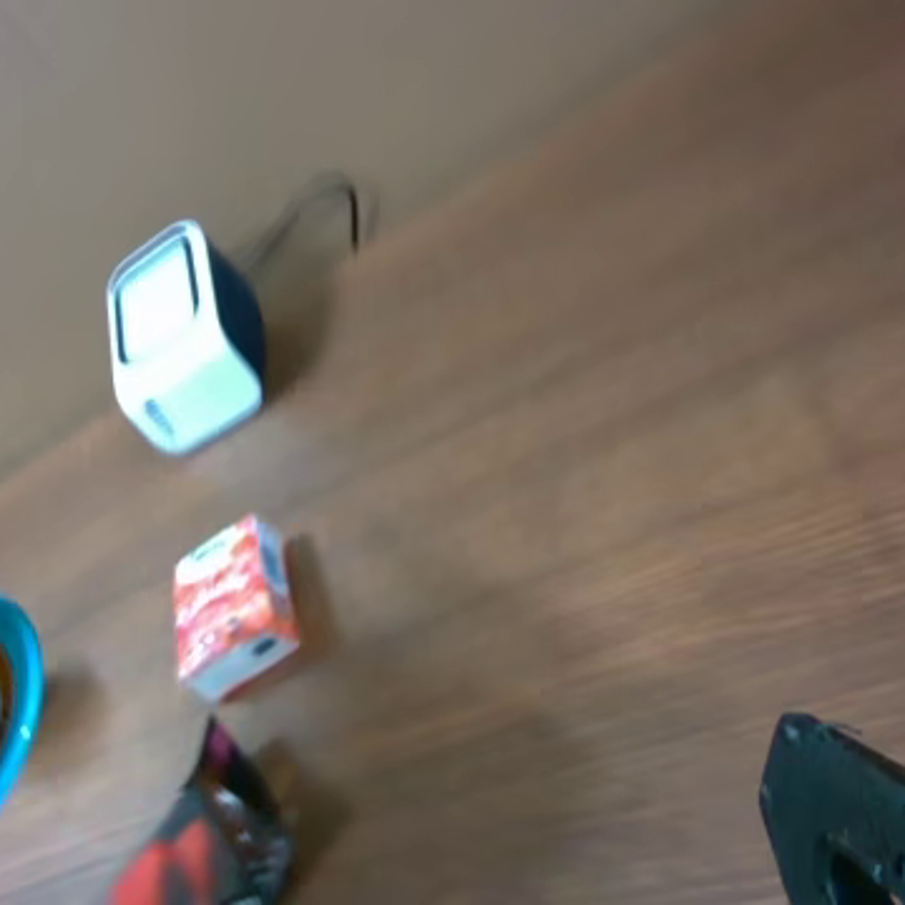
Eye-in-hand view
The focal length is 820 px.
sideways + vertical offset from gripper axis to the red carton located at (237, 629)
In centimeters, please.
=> Left 5.9cm / down 14.4cm.
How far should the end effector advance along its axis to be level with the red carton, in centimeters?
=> 21.4cm.
